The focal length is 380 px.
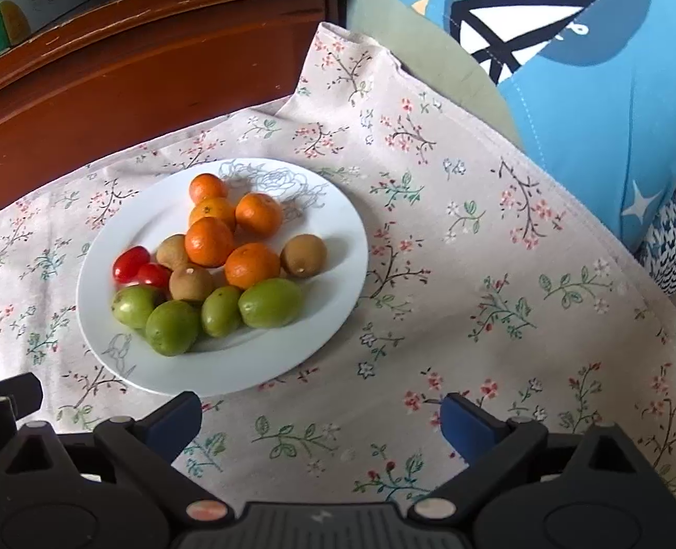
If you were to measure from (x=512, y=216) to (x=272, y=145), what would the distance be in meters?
0.223

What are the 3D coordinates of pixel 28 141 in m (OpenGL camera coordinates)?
(-0.298, 0.138, -0.273)

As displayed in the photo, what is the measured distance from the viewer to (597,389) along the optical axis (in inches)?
7.45

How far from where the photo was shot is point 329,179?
1.013 ft

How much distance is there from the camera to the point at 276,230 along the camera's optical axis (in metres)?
0.263

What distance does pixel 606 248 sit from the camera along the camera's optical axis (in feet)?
0.554

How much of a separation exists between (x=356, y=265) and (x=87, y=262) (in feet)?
0.646

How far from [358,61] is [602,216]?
9.44 inches

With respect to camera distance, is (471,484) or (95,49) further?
(95,49)

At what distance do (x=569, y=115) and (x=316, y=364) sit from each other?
19.2 centimetres

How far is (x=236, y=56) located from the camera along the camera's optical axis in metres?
0.320

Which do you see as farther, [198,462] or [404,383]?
[404,383]

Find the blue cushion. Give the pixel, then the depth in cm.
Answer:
[611,127], 14.0 cm

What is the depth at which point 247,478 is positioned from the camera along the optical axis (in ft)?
0.570

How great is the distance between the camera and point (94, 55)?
251 millimetres

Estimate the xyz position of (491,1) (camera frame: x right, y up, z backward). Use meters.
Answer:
(0.090, 0.159, -0.171)

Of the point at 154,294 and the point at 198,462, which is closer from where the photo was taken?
the point at 198,462

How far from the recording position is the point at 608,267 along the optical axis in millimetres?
171
